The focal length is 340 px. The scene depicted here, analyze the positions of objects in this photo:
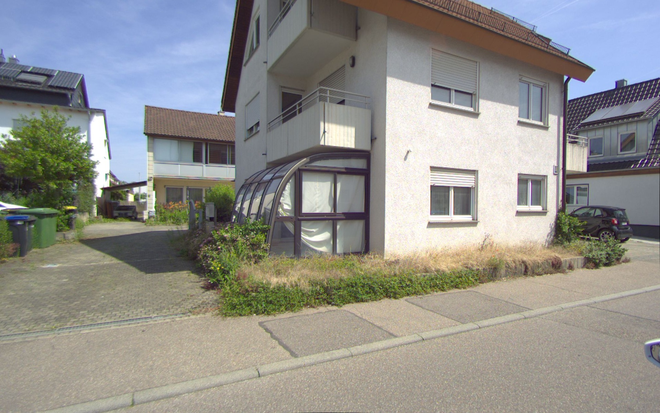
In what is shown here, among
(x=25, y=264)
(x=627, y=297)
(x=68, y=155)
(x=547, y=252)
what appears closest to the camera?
(x=627, y=297)

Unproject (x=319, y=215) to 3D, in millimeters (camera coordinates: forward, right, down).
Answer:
(7262, -280, 127)

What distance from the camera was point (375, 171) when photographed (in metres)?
7.57

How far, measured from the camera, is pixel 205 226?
780 centimetres

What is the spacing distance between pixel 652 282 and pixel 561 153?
4421 mm

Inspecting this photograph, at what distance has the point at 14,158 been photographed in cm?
978

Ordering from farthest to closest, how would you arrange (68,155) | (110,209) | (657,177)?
(110,209) > (657,177) > (68,155)

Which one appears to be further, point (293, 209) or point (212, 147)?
point (212, 147)

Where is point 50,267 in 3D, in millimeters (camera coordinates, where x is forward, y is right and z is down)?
(6791, -5661, 1122)

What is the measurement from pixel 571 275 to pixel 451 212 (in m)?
2.90

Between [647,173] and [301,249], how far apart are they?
2087 centimetres

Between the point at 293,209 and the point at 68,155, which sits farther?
the point at 68,155

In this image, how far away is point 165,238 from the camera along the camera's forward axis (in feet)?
36.3

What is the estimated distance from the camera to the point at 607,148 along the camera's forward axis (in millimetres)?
20657

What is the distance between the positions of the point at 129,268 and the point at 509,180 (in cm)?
964

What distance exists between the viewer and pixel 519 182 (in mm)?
10224

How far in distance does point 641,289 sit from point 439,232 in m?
4.02

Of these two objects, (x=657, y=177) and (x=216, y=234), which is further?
(x=657, y=177)

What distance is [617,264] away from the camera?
30.2ft

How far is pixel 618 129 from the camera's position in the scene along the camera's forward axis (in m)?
20.2

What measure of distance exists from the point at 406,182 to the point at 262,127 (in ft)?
16.7

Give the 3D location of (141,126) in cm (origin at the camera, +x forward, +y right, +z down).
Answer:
(2176, -1231, -508)

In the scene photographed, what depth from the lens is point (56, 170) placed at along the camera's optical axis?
10958 mm
